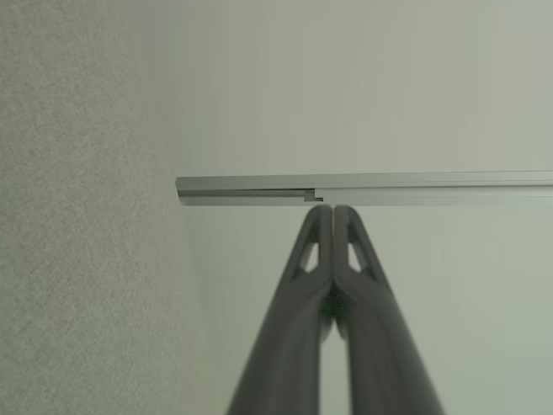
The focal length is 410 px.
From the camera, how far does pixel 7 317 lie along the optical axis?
20.6 centimetres

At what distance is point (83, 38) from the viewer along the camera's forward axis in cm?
26.4

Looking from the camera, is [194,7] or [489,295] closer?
[194,7]

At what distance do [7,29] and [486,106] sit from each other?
0.509m

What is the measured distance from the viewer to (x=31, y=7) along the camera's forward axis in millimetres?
222

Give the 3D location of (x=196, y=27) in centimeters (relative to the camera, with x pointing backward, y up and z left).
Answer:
(-57.0, 24.4, 10.7)

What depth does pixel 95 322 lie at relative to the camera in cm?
26.8

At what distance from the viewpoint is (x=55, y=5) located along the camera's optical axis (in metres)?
0.240

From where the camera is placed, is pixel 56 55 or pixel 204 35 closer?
pixel 56 55

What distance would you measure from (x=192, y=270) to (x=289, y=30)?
32.2 centimetres

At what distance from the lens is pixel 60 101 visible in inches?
9.57

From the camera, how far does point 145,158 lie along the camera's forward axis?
337 millimetres

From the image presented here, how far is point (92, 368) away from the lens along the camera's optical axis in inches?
10.42

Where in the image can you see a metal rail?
[520,186]

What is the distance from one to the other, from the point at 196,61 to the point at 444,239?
476 millimetres

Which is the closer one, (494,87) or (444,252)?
(494,87)

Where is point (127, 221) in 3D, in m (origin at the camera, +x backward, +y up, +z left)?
(-0.308, -0.010, 0.102)

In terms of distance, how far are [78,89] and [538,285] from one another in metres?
0.711
